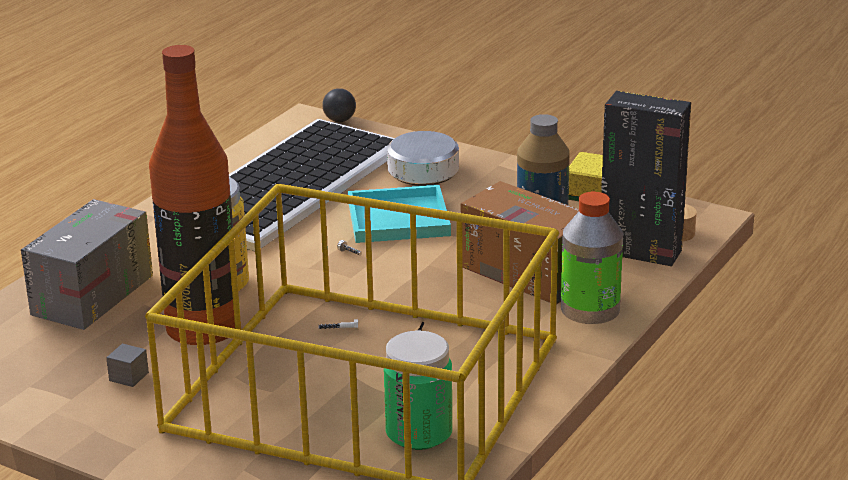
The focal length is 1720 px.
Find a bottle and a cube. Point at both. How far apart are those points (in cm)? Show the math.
Bottle: pixel (592, 262), depth ≈ 171.0 cm
Cube: pixel (127, 365), depth ≈ 164.6 cm
Difference in the image plane ≈ 46.2 cm
Depth difference = 171.0 - 164.6 = 6.4 cm
Total distance = √(difference in the image plane² + depth difference²) = √(46.2² + 6.4²) = 46.6 cm
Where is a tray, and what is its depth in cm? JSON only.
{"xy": [399, 222], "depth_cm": 193.7}
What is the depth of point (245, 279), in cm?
181.1
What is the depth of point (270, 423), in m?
1.60
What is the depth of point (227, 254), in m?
1.69
